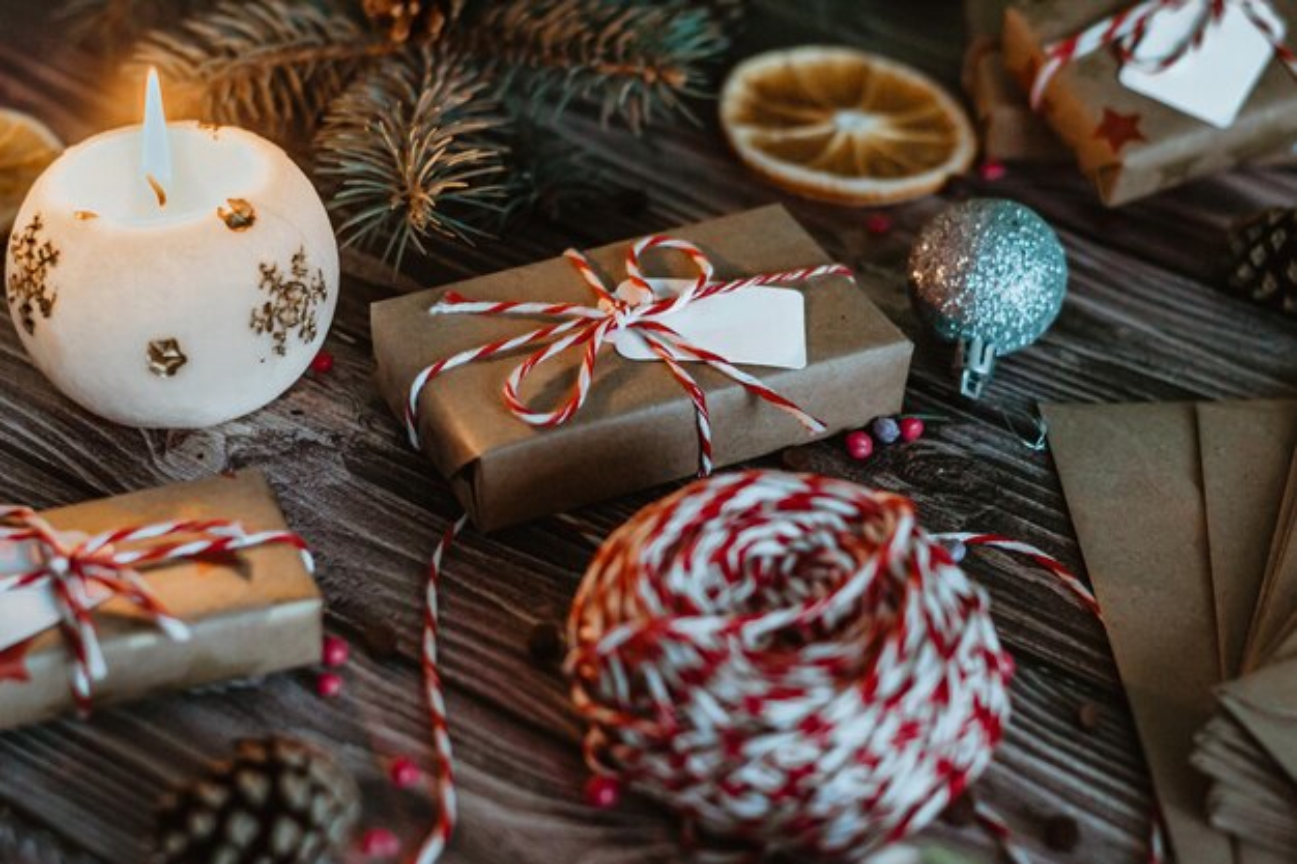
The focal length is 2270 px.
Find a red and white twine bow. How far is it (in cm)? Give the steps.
Pixel: (601, 328)
Edge pixels: (415, 378), (850, 274)
Size in the image = sqrt((850 - 415)**2 + (378 - 274)**2) = 447 px
True size ~ 11.0 cm
Depth = focal length * true size / size in the image = 2270 * 11.0 / 447 = 55.9 cm
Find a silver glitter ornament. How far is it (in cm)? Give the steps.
Pixel: (987, 282)
Edge pixels: (974, 398), (995, 199)
Size in the image = sqrt((995 - 974)**2 + (398 - 199)**2) = 200 px
True size ~ 5.1 cm
Depth = focal length * true size / size in the image = 2270 * 5.1 / 200 = 57.9 cm
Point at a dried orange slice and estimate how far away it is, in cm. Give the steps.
Pixel: (844, 125)
Edge pixels: (722, 100), (974, 152)
Size in the image = sqrt((974 - 722)**2 + (152 - 100)**2) = 257 px
True size ~ 7.7 cm
Depth = focal length * true size / size in the image = 2270 * 7.7 / 257 = 68.0 cm
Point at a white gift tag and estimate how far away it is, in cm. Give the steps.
Pixel: (730, 326)
Edge pixels: (614, 334), (804, 328)
Size in the image = sqrt((804 - 614)**2 + (334 - 328)**2) = 190 px
True size ~ 4.7 cm
Depth = focal length * true size / size in the image = 2270 * 4.7 / 190 = 56.2 cm
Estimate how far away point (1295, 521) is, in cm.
55.0
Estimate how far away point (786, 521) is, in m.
0.502
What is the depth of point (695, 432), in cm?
55.6
